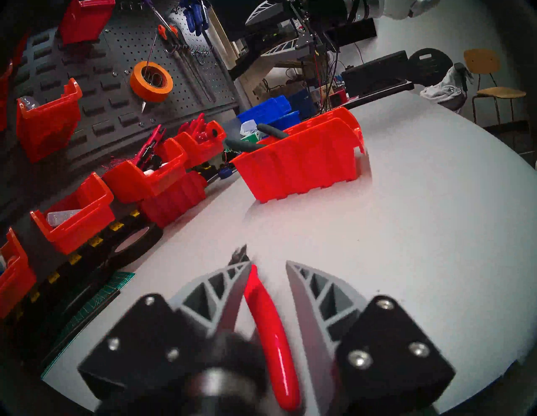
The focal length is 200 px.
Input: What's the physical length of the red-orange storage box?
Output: Roughly 150 mm.
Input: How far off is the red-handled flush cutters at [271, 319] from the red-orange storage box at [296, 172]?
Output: Approximately 180 mm.
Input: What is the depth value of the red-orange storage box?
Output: Looks like 249 mm.
